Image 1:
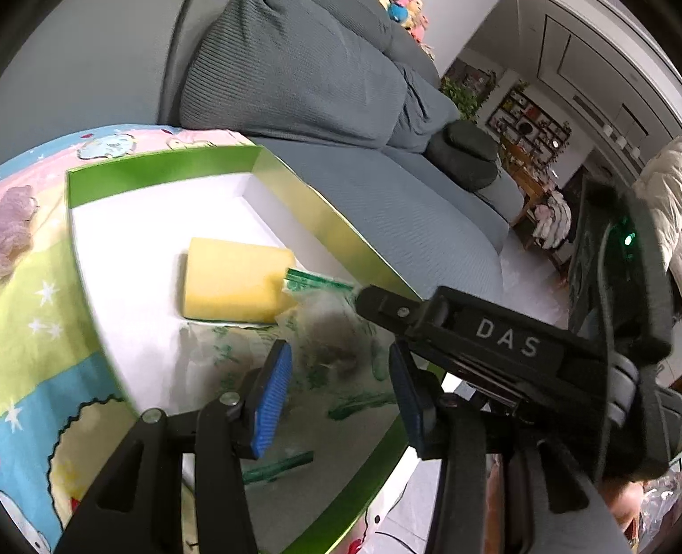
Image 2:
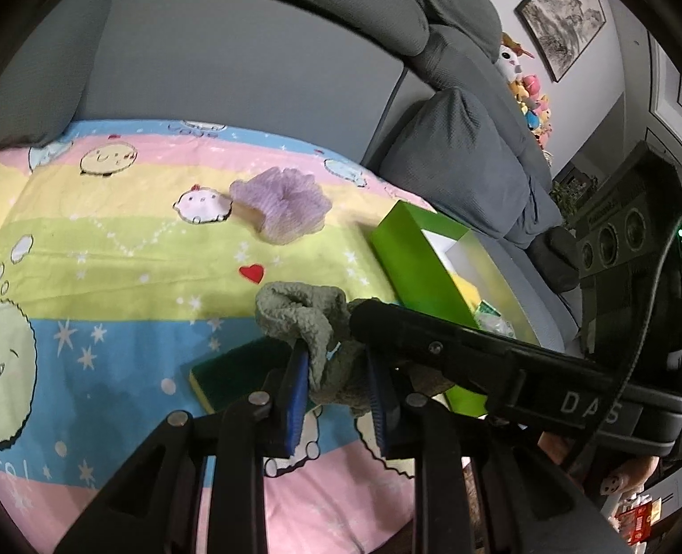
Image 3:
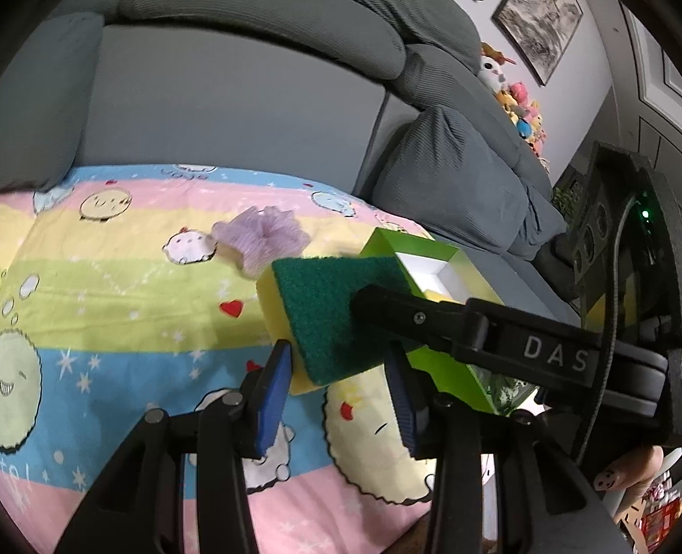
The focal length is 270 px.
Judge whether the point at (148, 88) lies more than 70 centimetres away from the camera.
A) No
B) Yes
A)
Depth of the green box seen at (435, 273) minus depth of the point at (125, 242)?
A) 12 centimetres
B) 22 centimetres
B)
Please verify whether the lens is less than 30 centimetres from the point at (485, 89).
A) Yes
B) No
B)
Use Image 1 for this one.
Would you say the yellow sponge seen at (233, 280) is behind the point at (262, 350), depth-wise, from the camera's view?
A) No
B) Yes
B)
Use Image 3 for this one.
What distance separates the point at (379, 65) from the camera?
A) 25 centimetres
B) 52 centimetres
B)
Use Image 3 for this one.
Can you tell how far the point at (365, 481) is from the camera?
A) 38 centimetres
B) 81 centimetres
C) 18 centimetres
C)
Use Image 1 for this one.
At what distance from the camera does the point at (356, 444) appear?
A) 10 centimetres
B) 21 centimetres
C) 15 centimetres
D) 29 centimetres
C)
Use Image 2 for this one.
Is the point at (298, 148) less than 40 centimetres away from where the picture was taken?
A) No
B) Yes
A)
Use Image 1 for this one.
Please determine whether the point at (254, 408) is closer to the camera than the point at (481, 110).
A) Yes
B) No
A)
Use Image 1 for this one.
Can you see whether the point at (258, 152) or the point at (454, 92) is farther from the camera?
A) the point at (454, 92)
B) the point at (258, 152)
A)
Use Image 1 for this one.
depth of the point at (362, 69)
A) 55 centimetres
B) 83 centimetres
A)
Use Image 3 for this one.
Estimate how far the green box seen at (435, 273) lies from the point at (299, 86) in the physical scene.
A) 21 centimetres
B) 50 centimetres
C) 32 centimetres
B)
